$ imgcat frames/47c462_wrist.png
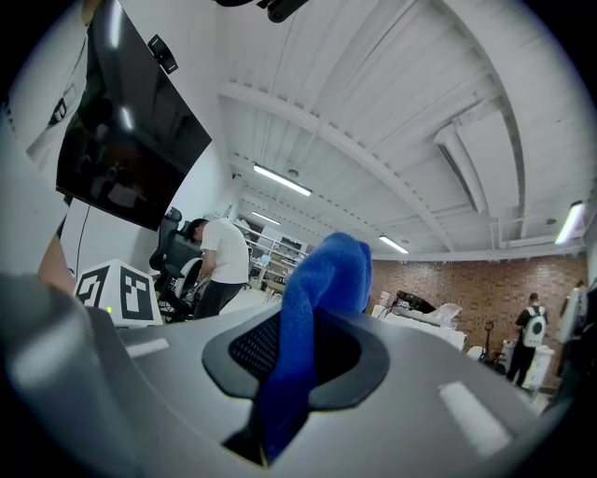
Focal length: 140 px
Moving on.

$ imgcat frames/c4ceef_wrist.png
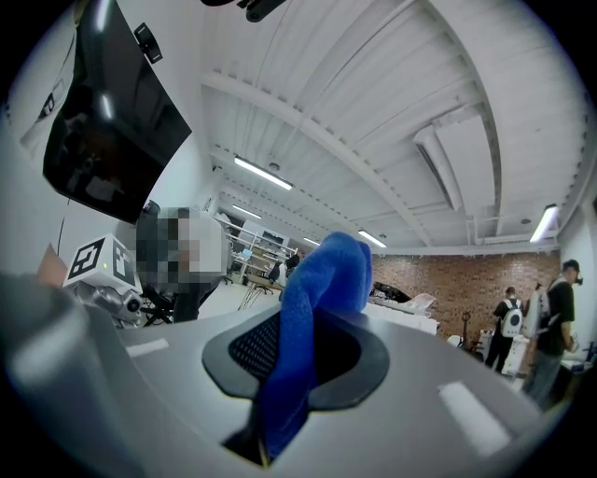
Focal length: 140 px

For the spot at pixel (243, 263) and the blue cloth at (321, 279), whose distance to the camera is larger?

The spot at pixel (243, 263).

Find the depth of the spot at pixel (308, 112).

Approx. 1.463 meters.

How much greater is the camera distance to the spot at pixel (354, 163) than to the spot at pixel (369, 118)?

Approx. 0.613 meters.

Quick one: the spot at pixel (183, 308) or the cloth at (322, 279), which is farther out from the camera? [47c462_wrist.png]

The spot at pixel (183, 308).

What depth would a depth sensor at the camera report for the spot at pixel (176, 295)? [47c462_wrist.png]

Approx. 0.970 meters.

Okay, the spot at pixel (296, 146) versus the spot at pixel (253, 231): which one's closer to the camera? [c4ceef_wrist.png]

The spot at pixel (296, 146).

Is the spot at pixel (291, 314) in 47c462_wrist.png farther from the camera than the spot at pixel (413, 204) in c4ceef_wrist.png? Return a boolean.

False

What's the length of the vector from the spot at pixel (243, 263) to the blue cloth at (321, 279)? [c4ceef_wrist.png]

Approx. 4.537 meters.

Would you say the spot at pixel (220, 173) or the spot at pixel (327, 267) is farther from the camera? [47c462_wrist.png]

The spot at pixel (220, 173).

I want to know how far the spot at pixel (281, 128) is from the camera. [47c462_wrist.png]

Approx. 1.887 meters.

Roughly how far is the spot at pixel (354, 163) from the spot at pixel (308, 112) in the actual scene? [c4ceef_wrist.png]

Approx. 0.959 meters.

